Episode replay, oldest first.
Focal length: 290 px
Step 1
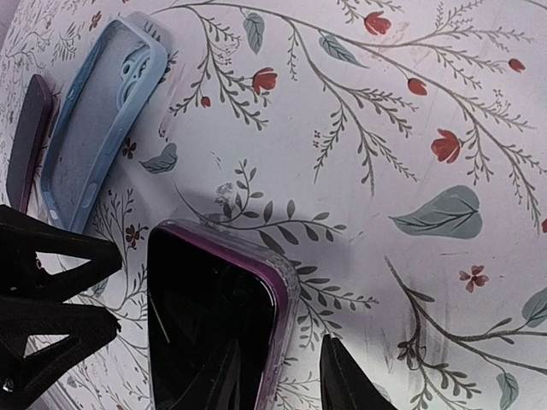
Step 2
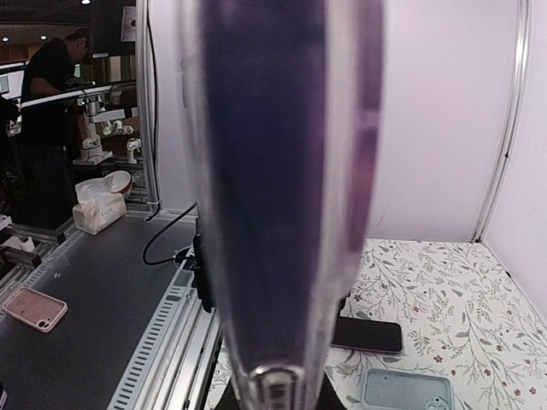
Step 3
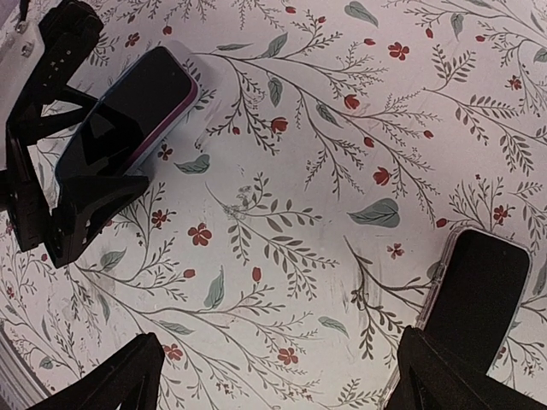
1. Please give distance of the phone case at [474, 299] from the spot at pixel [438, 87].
Between the phone case at [474, 299] and the spot at pixel [438, 87], the distance is 153mm.
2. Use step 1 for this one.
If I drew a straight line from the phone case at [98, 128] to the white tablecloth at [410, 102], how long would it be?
The distance of the phone case at [98, 128] from the white tablecloth at [410, 102] is about 171mm.
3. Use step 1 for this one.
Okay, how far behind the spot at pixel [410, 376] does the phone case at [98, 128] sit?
The range offset of the phone case at [98, 128] beyond the spot at pixel [410, 376] is 58mm.
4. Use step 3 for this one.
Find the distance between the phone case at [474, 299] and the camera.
The estimated depth of the phone case at [474, 299] from the camera is 159mm.
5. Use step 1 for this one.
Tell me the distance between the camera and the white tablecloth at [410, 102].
The distance from the camera to the white tablecloth at [410, 102] is 94mm.
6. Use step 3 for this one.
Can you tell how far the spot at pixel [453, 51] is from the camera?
The spot at pixel [453, 51] is at a depth of 179mm.
